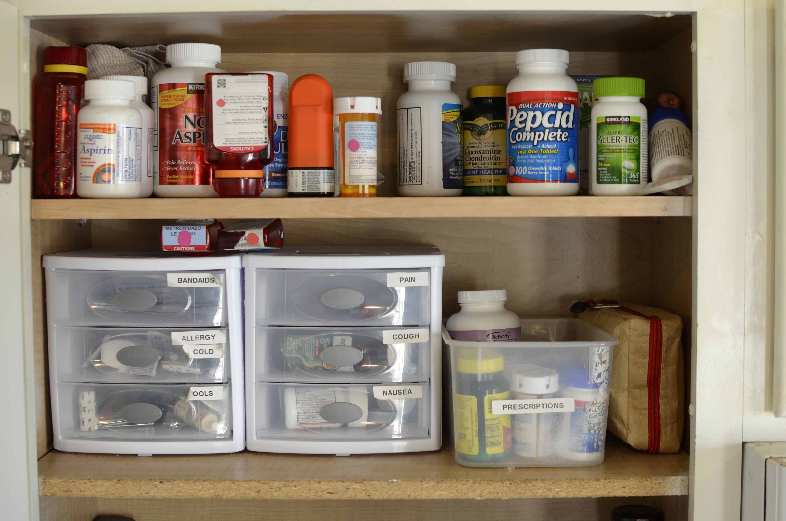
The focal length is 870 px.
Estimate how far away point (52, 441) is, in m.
0.842
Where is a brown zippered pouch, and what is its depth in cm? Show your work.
Location: (644, 375)
Opposite edges: (631, 304), (659, 452)
Span in pixels = sqrt((659 - 631)^2 + (452 - 304)^2) = 151 px
Actual span: about 14.0 cm
Depth = focal length * actual span / span in pixels = 870 * 14.0 / 151 = 80.7 cm
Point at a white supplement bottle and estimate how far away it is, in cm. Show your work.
Location: (181, 122)
Opposite edges: (178, 196), (186, 43)
Span in pixels = sqrt((186 - 178)^2 + (196 - 43)^2) = 153 px
Actual span: about 13.9 cm
Depth = focal length * actual span / span in pixels = 870 * 13.9 / 153 = 79.0 cm
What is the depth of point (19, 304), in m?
0.753
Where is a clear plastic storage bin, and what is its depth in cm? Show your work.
Location: (134, 297)
Opposite edges: (46, 296), (224, 300)
Span in pixels = sqrt((224 - 46)^2 + (300 - 296)^2) = 178 px
Actual span: about 16.6 cm
Depth = focal length * actual span / span in pixels = 870 * 16.6 / 178 = 81.1 cm
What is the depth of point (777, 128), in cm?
72.3
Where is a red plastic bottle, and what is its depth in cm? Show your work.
Location: (58, 121)
Opposite edges: (50, 197), (64, 47)
Span in pixels = sqrt((64 - 50)^2 + (197 - 47)^2) = 151 px
Actual span: about 13.6 cm
Depth = focal length * actual span / span in pixels = 870 * 13.6 / 151 = 78.4 cm
